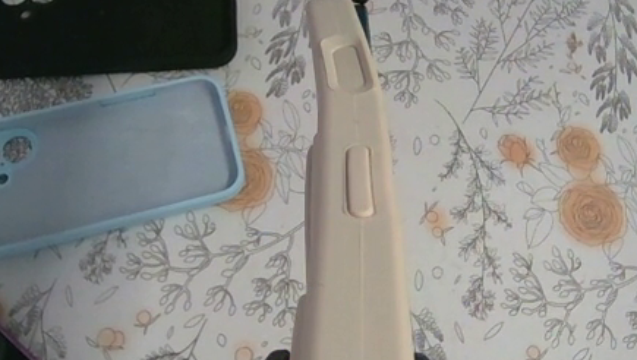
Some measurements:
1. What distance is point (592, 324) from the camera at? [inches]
The depth is 13.4 inches.
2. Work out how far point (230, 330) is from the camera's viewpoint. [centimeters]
Looks like 32.9 centimeters.
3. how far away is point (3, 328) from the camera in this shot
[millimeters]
Around 322 millimeters.
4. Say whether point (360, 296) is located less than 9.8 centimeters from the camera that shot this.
Yes
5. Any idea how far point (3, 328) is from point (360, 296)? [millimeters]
Somewhere around 301 millimeters.
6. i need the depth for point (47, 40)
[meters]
The camera is 0.379 meters from point (47, 40).
